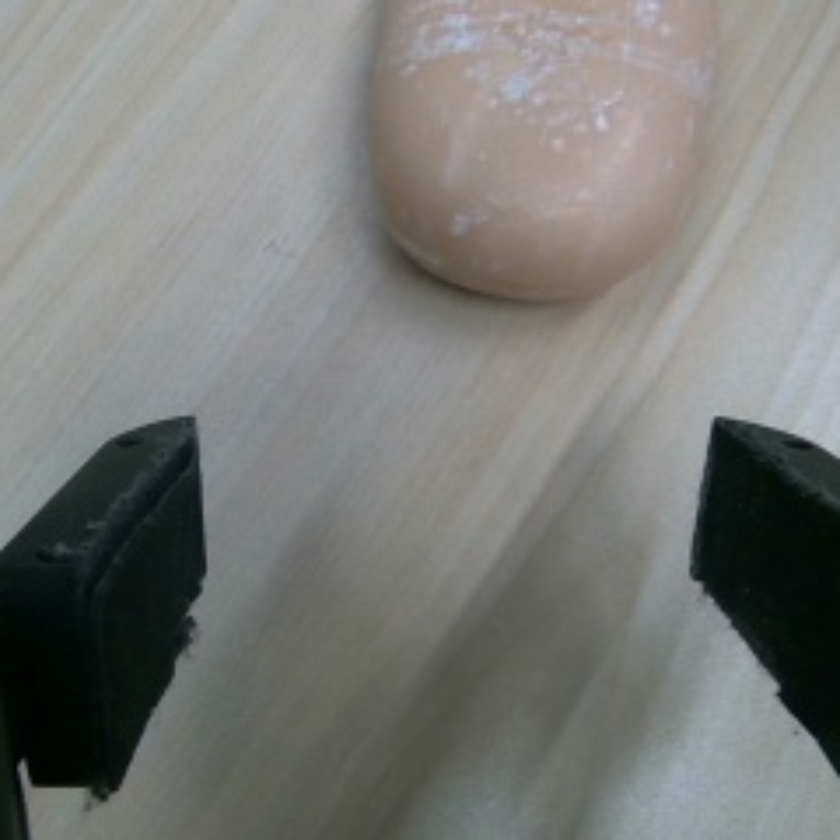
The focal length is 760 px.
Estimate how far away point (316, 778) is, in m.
0.123
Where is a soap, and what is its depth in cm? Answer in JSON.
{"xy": [537, 96], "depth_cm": 11.8}
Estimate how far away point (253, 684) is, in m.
0.126
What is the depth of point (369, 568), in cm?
13.0
